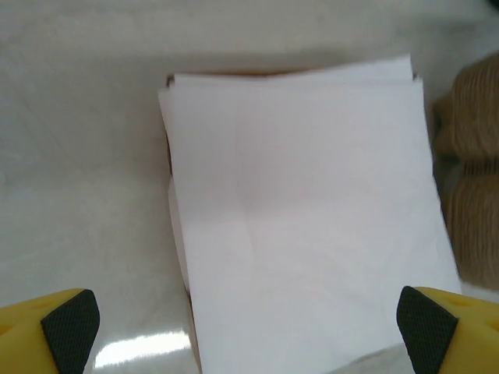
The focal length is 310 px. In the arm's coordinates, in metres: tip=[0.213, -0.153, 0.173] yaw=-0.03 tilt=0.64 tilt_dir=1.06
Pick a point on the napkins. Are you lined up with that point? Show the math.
Napkins: at (303, 210)
Where the gripper would land, going straight down: (193, 261)
Gap right in the picture: about 0.074 m
Gap up in the picture: about 0.031 m
Picture right, in the arm's axes = (cos(yaw), sin(yaw)) = (cos(-0.03), sin(-0.03)) = (1.000, -0.030)
Picture up, in the arm's axes = (-sin(yaw), cos(yaw)) = (0.030, 1.000)
Move = gap right * picture right + gap up * picture up = 0.074 * (1.000, -0.030) + 0.031 * (0.030, 1.000) = (0.075, 0.029) m
New position = tip + move = (0.213, -0.153) + (0.075, 0.029) = (0.288, -0.124) m
Length of the move = sqrt(0.075^2 + 0.029^2) = 0.080 m
Lined up (within 0.02 m)? 0.080 >= 0.02, so no
